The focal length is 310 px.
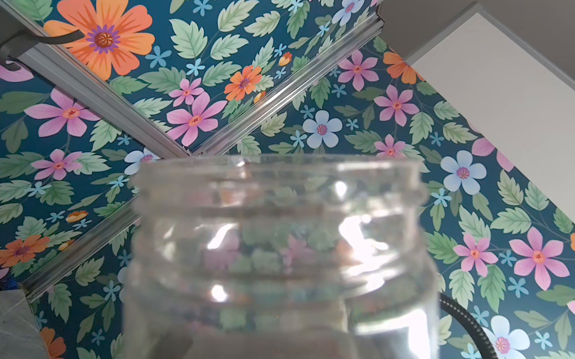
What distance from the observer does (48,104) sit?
0.381 meters

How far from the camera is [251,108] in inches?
26.51

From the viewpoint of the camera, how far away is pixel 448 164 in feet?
2.125

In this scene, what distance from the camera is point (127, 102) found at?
1.393 feet

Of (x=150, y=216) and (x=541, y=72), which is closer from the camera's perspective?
(x=150, y=216)

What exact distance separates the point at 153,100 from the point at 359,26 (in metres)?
0.481

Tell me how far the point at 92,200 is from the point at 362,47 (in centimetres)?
64.8

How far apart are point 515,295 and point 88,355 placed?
2.715 feet

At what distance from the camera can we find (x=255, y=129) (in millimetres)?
696

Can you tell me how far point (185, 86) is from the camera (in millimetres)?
499

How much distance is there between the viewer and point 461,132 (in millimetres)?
660

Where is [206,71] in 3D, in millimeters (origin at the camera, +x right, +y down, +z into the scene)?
(-133, -166, 498)

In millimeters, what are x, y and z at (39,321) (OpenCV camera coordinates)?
(-512, 273, 656)

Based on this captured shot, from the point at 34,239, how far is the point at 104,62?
1.237ft

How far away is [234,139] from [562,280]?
68.6 centimetres

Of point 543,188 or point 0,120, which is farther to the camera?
point 543,188

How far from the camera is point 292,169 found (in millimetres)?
68

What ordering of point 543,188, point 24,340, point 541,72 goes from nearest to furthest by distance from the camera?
point 24,340
point 543,188
point 541,72

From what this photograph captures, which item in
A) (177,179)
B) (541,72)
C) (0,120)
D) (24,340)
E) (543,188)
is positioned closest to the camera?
(177,179)

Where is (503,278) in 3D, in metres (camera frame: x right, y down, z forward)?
(0.408, 0.174, 0.594)

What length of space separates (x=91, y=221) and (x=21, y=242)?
112mm

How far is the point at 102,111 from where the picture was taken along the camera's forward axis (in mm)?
394
